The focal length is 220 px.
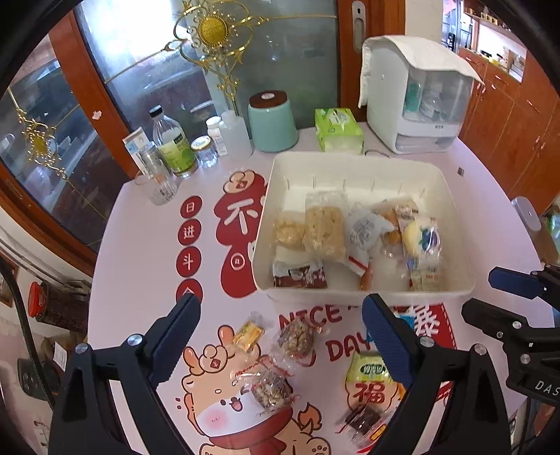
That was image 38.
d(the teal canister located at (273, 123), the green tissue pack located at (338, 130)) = 0.145 m
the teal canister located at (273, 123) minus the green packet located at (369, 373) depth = 0.198 m
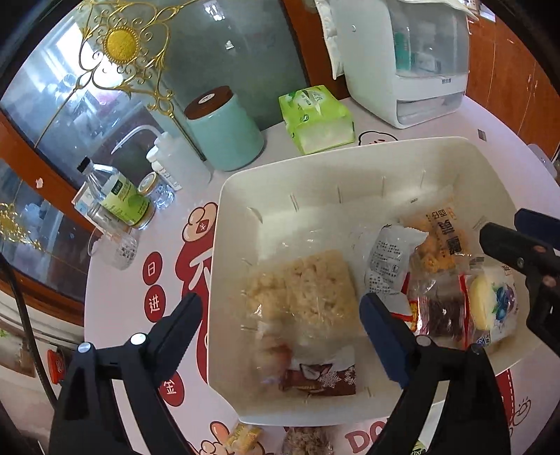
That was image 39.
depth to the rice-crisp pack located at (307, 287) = 0.181 m
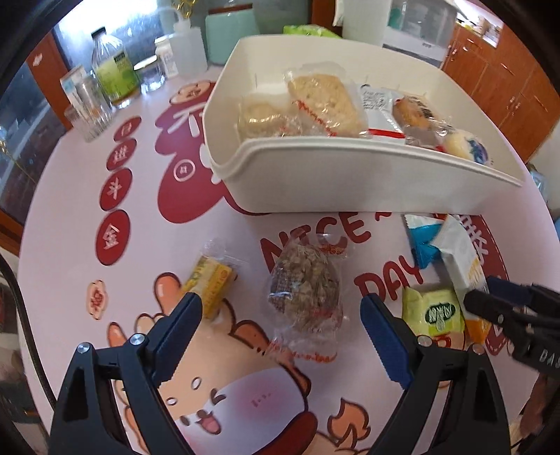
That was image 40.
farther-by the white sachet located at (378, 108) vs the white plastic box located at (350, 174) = 0.048 m
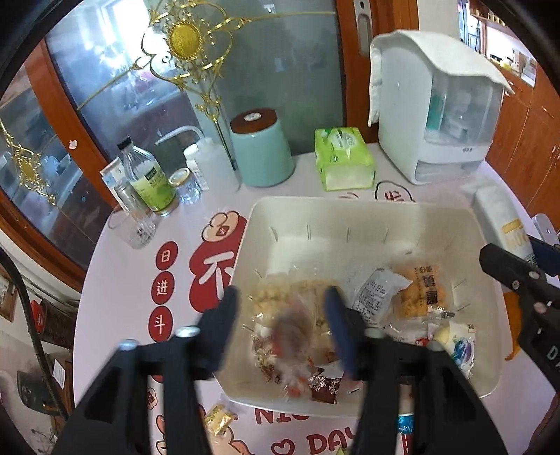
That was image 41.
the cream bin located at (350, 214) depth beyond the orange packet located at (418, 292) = 0.060 m
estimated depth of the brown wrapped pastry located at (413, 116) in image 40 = 0.190 m
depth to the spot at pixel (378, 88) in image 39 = 0.262 m
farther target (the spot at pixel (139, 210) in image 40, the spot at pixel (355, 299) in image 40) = the spot at pixel (139, 210) in image 40
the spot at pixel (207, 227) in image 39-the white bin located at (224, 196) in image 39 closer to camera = the white bin located at (224, 196) in image 39
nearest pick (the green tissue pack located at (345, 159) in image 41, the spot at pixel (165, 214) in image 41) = the green tissue pack located at (345, 159) in image 41
